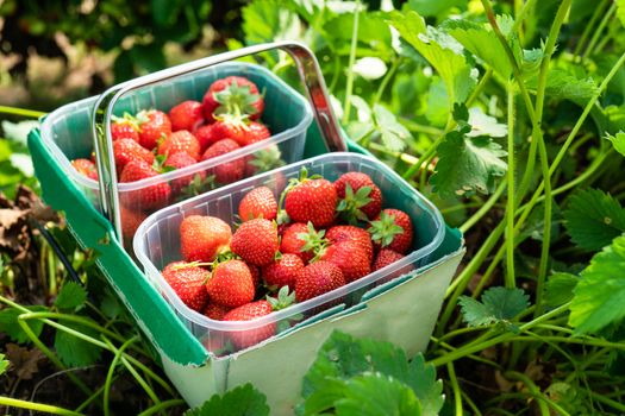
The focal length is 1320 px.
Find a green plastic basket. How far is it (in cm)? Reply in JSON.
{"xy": [282, 348], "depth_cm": 75.6}
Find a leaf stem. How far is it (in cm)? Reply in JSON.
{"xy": [510, 199], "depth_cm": 80.4}
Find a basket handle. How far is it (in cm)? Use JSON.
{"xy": [189, 67], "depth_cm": 78.4}
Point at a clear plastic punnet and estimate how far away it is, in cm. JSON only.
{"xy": [226, 205], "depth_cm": 85.2}
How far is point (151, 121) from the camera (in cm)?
92.0
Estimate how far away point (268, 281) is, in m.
0.803
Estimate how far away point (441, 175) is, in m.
0.812
